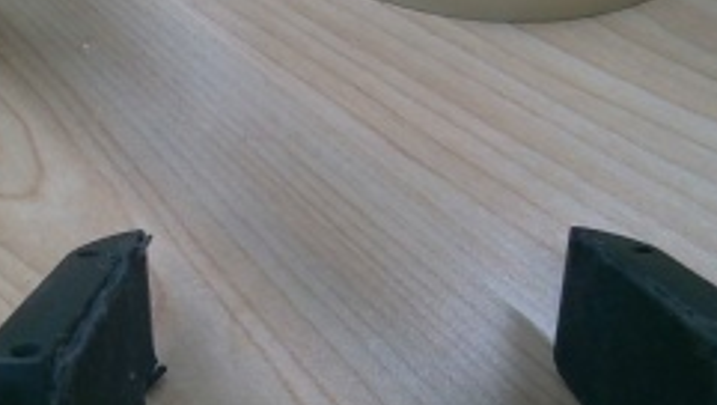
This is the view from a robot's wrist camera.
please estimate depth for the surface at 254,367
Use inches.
4.1 in
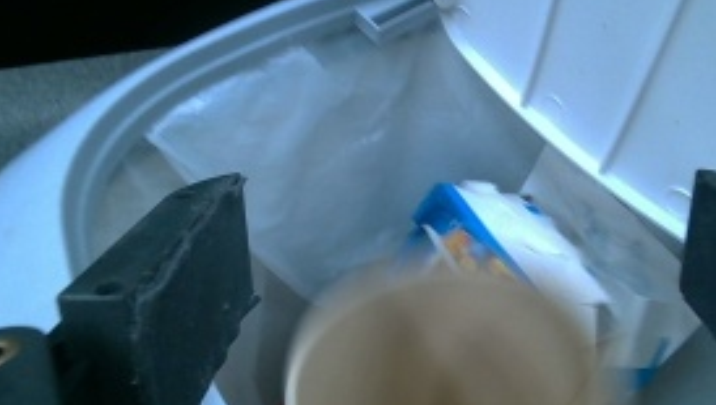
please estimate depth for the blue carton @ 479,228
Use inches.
9.3 in
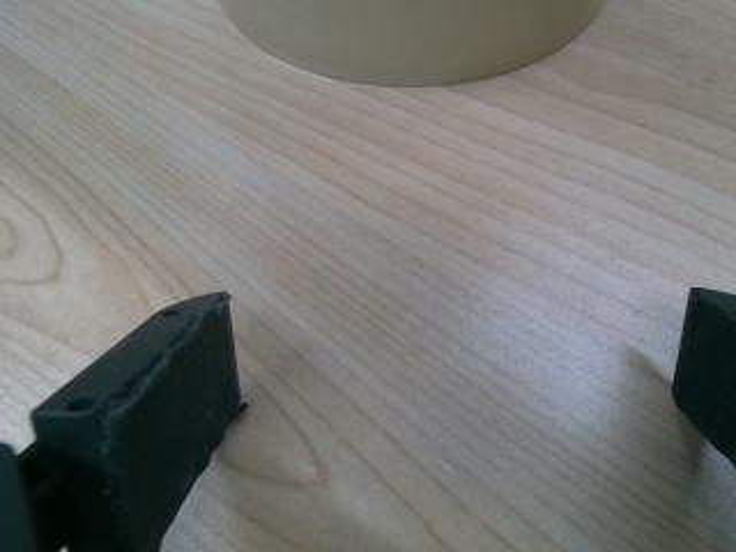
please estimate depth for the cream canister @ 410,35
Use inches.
5.0 in
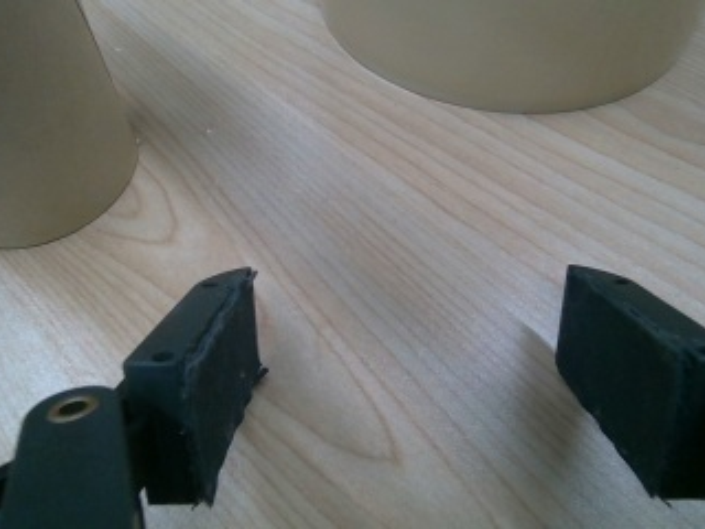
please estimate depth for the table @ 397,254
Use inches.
4.7 in
